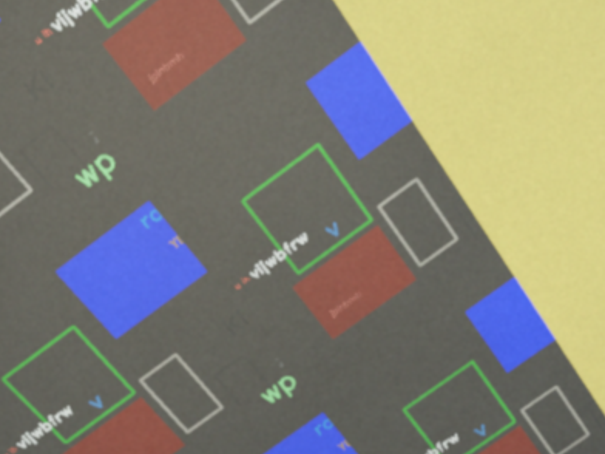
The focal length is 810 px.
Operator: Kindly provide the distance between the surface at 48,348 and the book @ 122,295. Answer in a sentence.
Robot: My estimate is 0.017 m.
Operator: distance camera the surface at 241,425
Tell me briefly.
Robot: Looks like 0.156 m.
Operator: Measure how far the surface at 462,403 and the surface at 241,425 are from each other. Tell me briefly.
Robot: Estimated: 0.045 m.
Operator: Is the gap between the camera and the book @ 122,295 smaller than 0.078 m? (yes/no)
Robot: no
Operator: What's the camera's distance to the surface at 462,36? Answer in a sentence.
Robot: The depth is 0.165 m.
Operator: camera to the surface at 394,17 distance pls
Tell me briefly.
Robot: Approximately 0.161 m.
